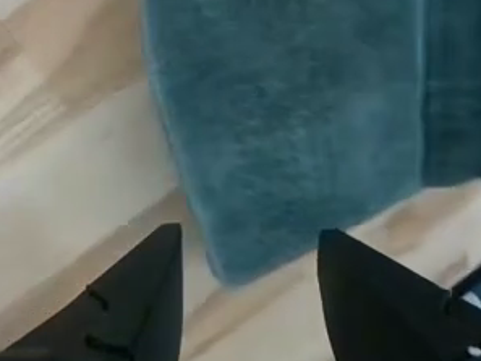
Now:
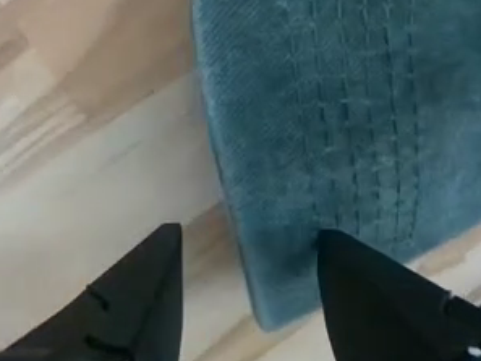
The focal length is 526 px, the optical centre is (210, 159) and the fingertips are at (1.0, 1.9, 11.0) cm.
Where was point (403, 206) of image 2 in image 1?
[321, 170]
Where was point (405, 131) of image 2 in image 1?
[315, 108]
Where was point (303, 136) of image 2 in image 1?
[232, 113]
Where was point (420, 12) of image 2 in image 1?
[318, 15]
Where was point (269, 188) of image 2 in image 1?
[207, 154]
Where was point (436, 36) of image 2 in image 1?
[332, 33]
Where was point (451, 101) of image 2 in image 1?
[351, 83]
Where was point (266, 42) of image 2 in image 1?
[198, 42]
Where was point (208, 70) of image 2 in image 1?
[156, 65]
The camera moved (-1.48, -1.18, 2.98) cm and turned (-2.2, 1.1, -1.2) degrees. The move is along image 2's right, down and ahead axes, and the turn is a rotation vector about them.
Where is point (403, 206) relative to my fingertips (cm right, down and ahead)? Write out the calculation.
Match in image 1: (321, 170)
Lens distortion: small
Corrected for the turn = (321, 170) rotated by (2.2, -1.1, 1.2) degrees = (310, 152)
Parallax in x = 310 - 403 = -93 px
Pixels from centre = 310 - 210 = 100 px
Depth = (focal length × move right - pixels from centre × move ahead) / parallax = (526 × (-1.48) - 100 × 2.98) / (-93) = (-778.48 - 298) / (-93) = -1076.48 / (-93) = 11.6 cm
Right of the camera = (x - centre x) × depth / focal length = (403 - 210) × 11.6 / 526 = 4.3 cm
Down from the camera = (y - centre y) × depth / focal length = (206 - 159) × 11.6 / 526 = 1.0 cm
Offset = (right, down, depth) - fingertips = (4.3, 1.0, 11.6) - (1.0, 1.9, 11.0) = (3.3, -0.9, 0.6) cm
Between the fingers? maybe
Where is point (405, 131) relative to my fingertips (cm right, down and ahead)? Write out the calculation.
Match in image 1: (315, 108)
Lens distortion: small
Corrected for the turn = (315, 108) rotated by (2.2, -1.1, 1.2) degrees = (306, 90)
Parallax in x = 306 - 405 = -99 px
Pixels from centre = 306 - 210 = 96 px
Depth = (focal length × move right - pixels from centre × move ahead) / parallax = (526 × (-1.48) - 96 × 2.98) / (-99) = (-778.48 - 286.08) / (-99) = -1064.56 / (-99) = 10.8 cm
Right of the camera = (x - centre x) × depth / focal length = (405 - 210) × 10.8 / 526 = 4.0 cm
Down from the camera = (y - centre y) × depth / focal length = (131 - 159) × 10.8 / 526 = -0.6 cm
Offset = (right, down, depth) - fingertips = (4.0, -0.6, 10.8) - (1.0, 1.9, 11.0) = (3.0, -2.5, -0.2) cm
Between the fingers? no
